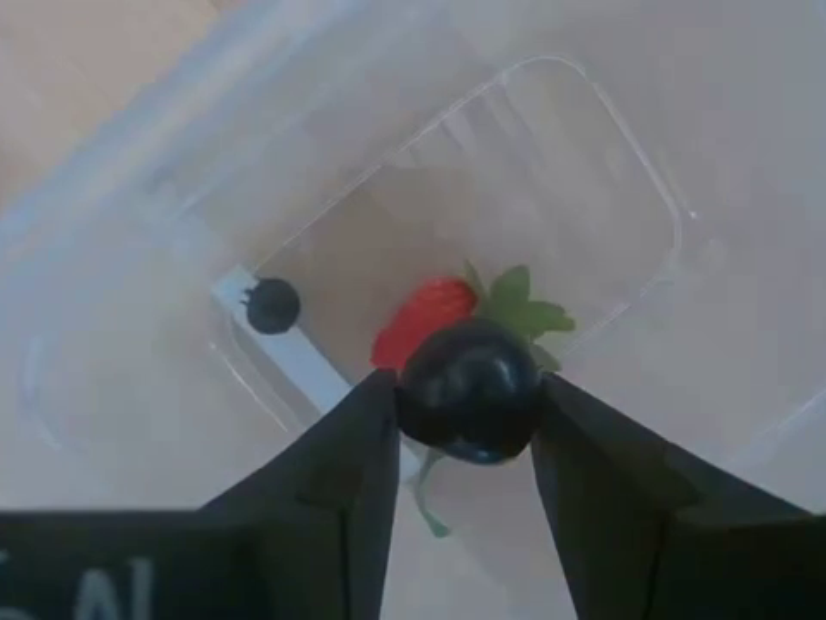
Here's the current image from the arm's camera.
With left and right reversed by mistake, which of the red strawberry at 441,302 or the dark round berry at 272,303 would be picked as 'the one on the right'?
the dark round berry
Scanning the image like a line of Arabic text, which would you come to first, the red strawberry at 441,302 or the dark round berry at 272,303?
the red strawberry
